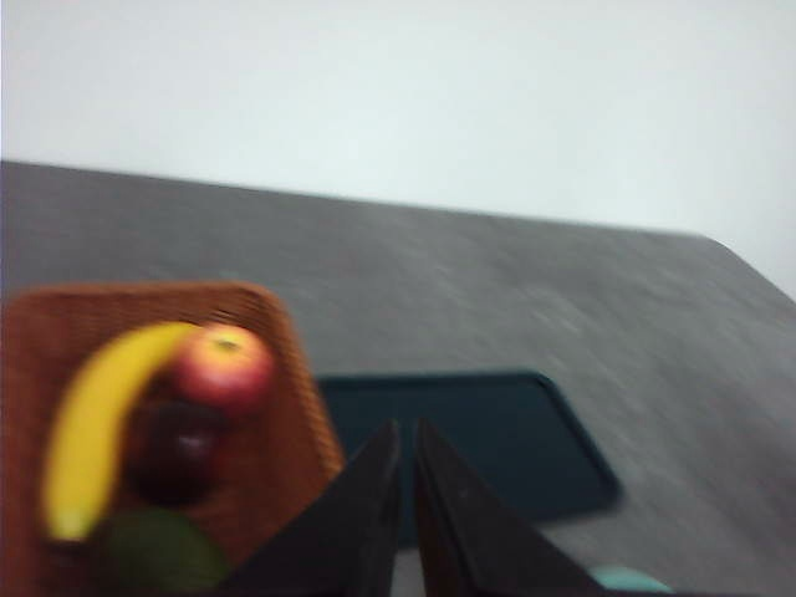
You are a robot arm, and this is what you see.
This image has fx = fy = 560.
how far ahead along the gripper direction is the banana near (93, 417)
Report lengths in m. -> 0.198 meters
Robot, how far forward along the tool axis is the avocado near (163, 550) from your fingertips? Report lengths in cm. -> 12.2 centimeters
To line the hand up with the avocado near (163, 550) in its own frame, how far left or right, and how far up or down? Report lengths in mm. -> 126 millimeters left, 151 millimeters down
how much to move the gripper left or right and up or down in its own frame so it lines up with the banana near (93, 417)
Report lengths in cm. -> 19.4 centimeters left, 12.0 centimeters down
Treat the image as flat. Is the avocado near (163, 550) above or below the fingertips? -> below
